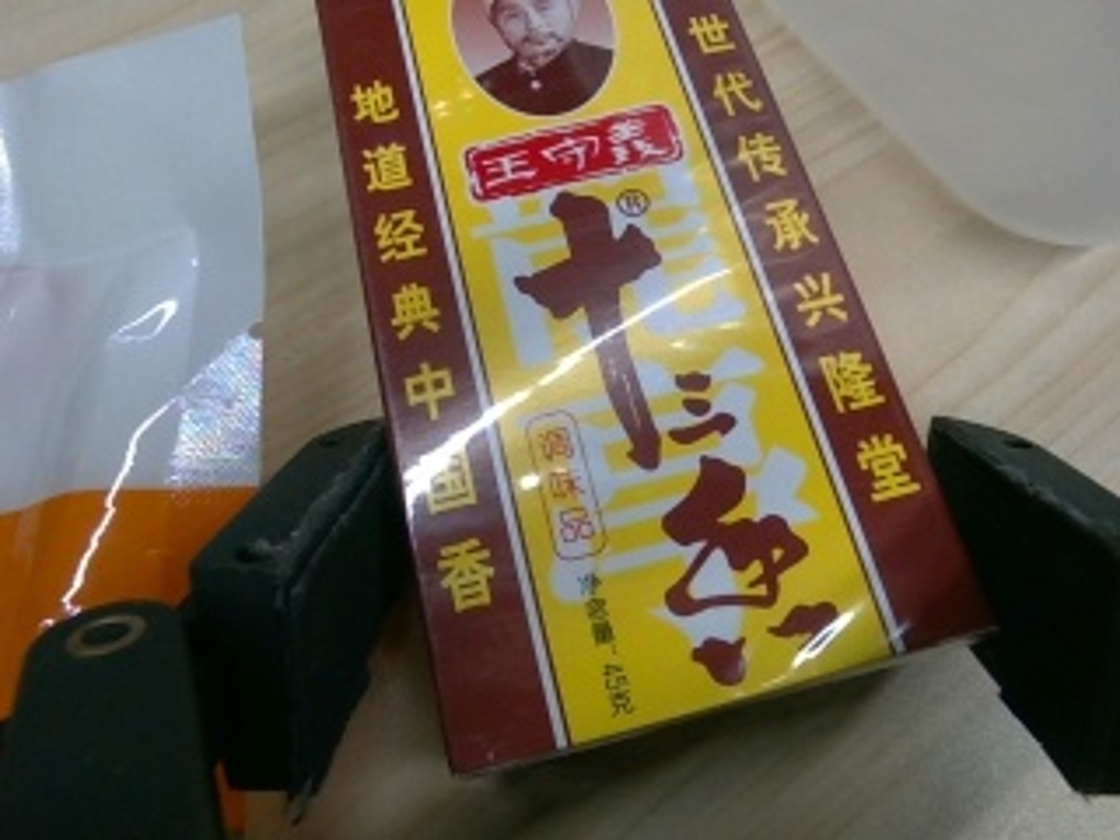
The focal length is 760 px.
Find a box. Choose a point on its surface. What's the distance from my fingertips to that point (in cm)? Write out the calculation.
Where the fingertips would meet: at (660, 470), depth ≈ 11.4 cm
Box: at (691, 554), depth ≈ 8.6 cm
Forward = object depth − fingertip depth = 8.6 − 11.4 = -2.8 cm
Right of the fingertips ≈ 0.1 cm
Down from the fingertips ≈ 0.8 cm
Distance = √(forward² + right² + down²) = √((-2.8)² + 0.1² + 0.8²) = 2.9 cm
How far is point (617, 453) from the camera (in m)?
0.089
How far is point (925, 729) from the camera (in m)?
0.099
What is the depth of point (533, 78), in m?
0.106
